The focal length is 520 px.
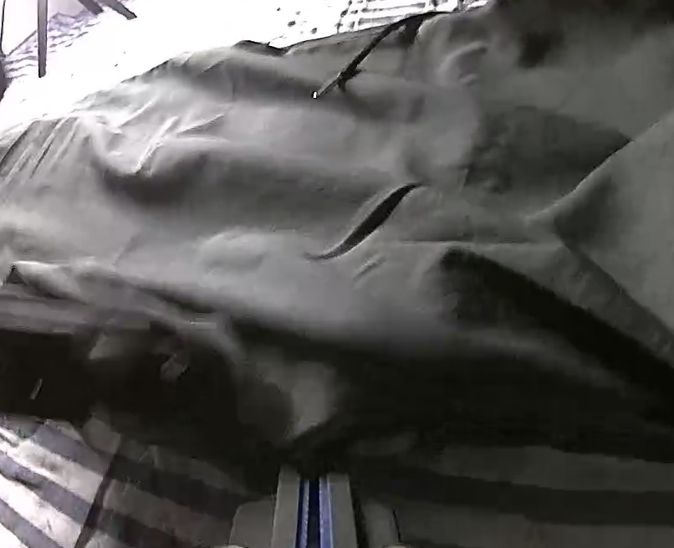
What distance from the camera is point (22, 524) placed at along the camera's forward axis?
0.20 metres

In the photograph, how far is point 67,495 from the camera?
20.1 cm

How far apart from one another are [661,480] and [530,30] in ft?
0.64

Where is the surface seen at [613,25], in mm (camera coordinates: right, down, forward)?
(125, -114, 189)

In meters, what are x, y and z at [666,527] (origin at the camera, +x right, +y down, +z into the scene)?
(0.104, 0.076, 0.122)

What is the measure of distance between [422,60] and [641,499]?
21.5 centimetres

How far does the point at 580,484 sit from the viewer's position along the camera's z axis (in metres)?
0.14

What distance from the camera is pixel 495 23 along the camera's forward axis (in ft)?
0.71

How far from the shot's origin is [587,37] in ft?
0.64

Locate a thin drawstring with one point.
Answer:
[351,69]

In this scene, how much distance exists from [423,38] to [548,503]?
22.1 cm

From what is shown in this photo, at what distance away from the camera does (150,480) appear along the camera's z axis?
0.638 feet

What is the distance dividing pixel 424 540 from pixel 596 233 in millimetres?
113

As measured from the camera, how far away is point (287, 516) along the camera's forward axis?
0.299ft

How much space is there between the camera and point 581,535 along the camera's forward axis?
131mm
